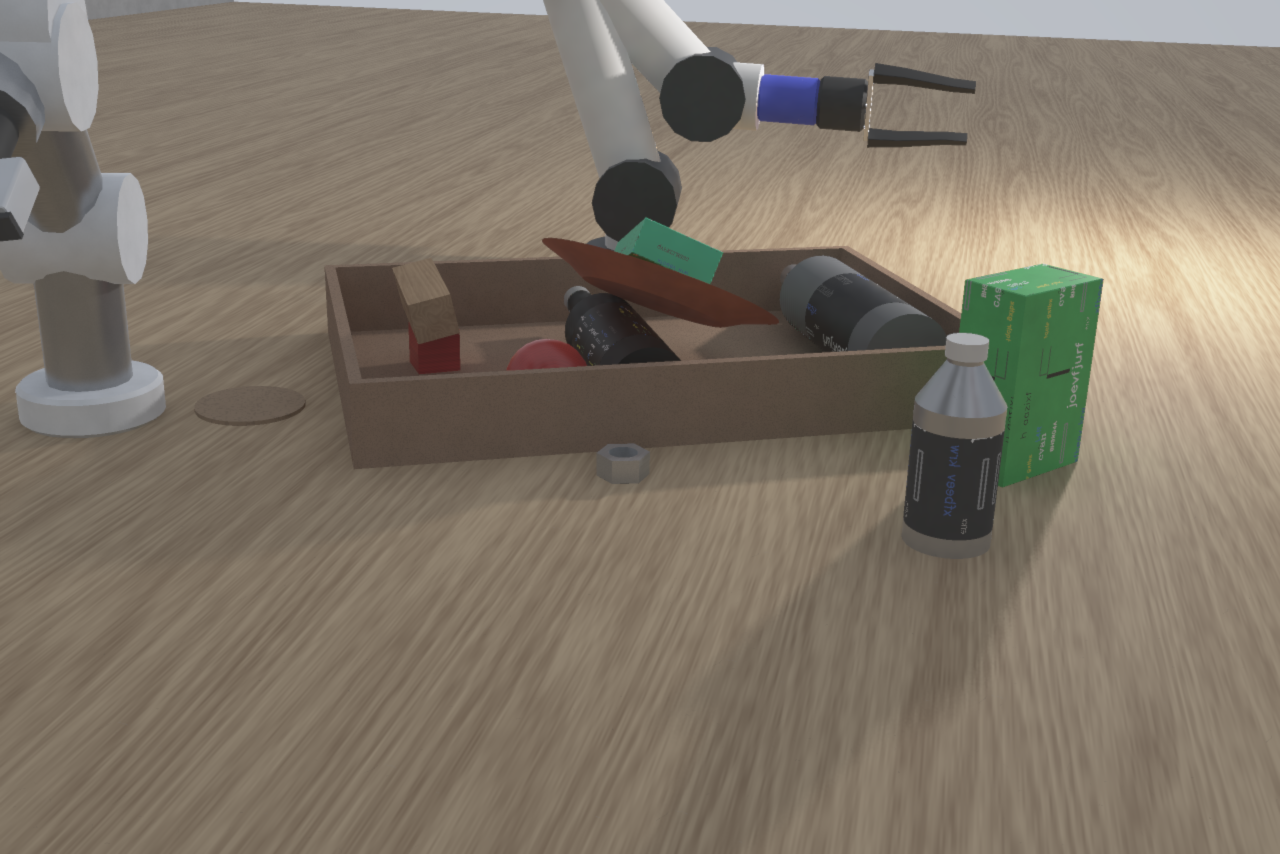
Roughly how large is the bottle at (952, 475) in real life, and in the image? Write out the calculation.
True span ~ 16.6 cm
Edge pixels: (943, 557), (968, 333)
Span in pixels = sqrt((968 - 943)**2 + (557 - 333)**2) = 225 px
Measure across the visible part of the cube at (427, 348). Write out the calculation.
True span ~ 4.9 cm
Edge pixels: (409, 348), (459, 348)
Span in pixels = 459 - 409 = 50 px
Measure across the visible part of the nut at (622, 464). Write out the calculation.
True span ~ 4.3 cm
Edge pixels: (597, 464), (649, 464)
Span in pixels = 649 - 597 = 52 px
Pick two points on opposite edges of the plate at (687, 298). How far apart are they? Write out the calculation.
True span ~ 21.2 cm
Edge pixels: (553, 251), (762, 324)
Span in pixels = sqrt((762 - 553)**2 + (324 - 251)**2) = 221 px
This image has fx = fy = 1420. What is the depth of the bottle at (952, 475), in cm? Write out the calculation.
Distance from the camera = focal length * true span / span in pixels = 1420 * 16.6 / 225 = 104.8 cm
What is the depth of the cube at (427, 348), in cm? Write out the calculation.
Distance from the camera = focal length * true span / span in pixels = 1420 * 4.9 / 50 = 139.2 cm
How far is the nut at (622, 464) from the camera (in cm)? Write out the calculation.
Distance from the camera = focal length * true span / span in pixels = 1420 * 4.3 / 52 = 117.4 cm
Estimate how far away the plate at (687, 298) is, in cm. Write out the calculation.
Distance from the camera = focal length * true span / span in pixels = 1420 * 21.2 / 221 = 136.2 cm
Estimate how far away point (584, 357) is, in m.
1.34
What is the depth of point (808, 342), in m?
1.54
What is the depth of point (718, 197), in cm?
229.2
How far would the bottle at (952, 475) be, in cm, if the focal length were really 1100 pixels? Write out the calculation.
Distance from the camera = focal length * true span / span in pixels = 1100 * 16.6 / 225 = 81.2 cm
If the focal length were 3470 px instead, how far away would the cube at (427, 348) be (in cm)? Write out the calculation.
Distance from the camera = focal length * true span / span in pixels = 3470 * 4.9 / 50 = 340.1 cm
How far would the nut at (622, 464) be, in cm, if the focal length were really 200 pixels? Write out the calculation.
Distance from the camera = focal length * true span / span in pixels = 200 * 4.3 / 52 = 16.5 cm
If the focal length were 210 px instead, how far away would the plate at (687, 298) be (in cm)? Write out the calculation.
Distance from the camera = focal length * true span / span in pixels = 210 * 21.2 / 221 = 20.1 cm
